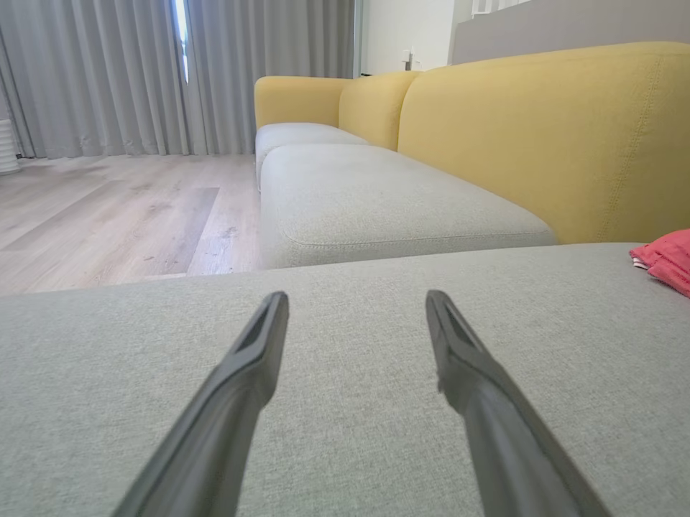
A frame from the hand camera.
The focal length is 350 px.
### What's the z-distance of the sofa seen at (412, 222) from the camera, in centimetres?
The depth is 62.0 cm.

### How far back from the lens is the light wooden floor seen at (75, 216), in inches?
About 65.4 in.

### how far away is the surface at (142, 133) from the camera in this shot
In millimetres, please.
Its depth is about 3208 mm.

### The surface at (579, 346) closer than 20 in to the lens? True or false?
True

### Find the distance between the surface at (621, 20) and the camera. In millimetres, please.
Looks like 862 mm.

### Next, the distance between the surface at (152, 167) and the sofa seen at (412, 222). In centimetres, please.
Straight line: 273.1 cm.

